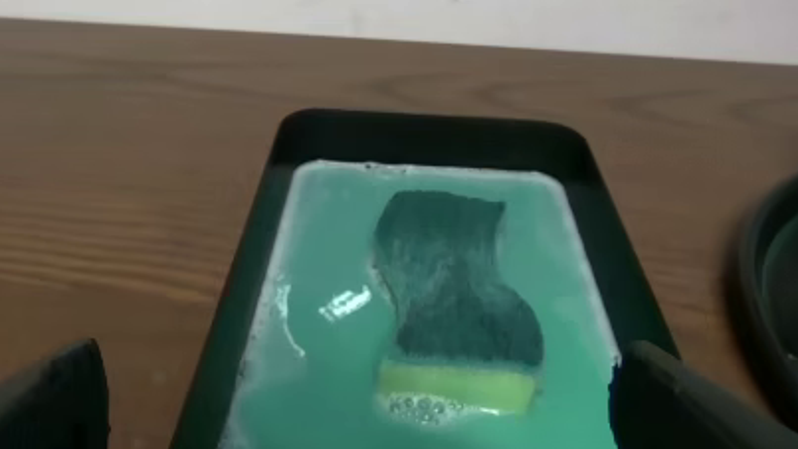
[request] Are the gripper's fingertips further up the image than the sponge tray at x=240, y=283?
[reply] No.
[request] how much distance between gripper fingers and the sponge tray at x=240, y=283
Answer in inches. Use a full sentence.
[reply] The distance from the fingertips to the sponge tray at x=240, y=283 is 9.1 inches.
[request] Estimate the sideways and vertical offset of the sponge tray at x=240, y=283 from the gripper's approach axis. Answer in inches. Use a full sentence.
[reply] The sideways and vertical offset from the gripper's axis to the sponge tray at x=240, y=283 is 2.3 inches to the left and 5.0 inches down.
